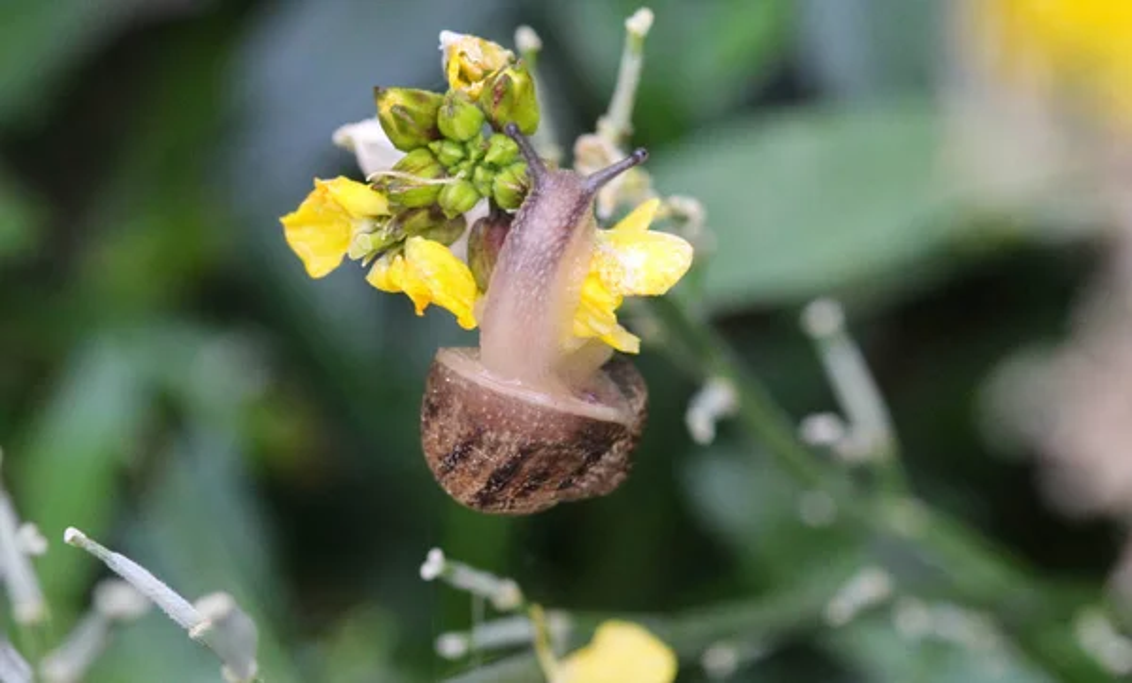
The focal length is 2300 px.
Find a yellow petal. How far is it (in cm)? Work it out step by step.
Location: (429, 280)
Endpoints: (378, 259), (474, 299)
Size in pixels = √((474 - 378)² + (299 - 259)²) = 104 px
Actual size ≈ 1.1 cm
Distance from the camera = focal length · actual size / size in pixels = 2300 · 1.1 / 104 = 24.3 cm
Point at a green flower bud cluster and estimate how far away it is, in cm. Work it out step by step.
Location: (451, 157)
Endpoints: (368, 259), (523, 63)
Size in pixels = √((523 - 368)² + (259 - 63)²) = 250 px
Actual size ≈ 2.6 cm
Distance from the camera = focal length · actual size / size in pixels = 2300 · 2.6 / 250 = 23.9 cm
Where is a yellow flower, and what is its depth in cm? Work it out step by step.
Location: (629, 274)
Endpoints: (585, 338), (659, 200)
Size in pixels = √((659 - 585)² + (338 - 200)²) = 157 px
Actual size ≈ 1.6 cm
Distance from the camera = focal length · actual size / size in pixels = 2300 · 1.6 / 157 = 23.4 cm
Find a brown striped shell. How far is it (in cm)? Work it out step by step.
Location: (527, 434)
Endpoints: (421, 434), (638, 436)
Size in pixels = √((638 - 421)² + (436 - 434)²) = 217 px
Actual size ≈ 2.3 cm
Distance from the camera = focal length · actual size / size in pixels = 2300 · 2.3 / 217 = 24.4 cm
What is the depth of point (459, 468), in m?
0.244
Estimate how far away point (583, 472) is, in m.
0.249
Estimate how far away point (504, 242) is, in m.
0.240
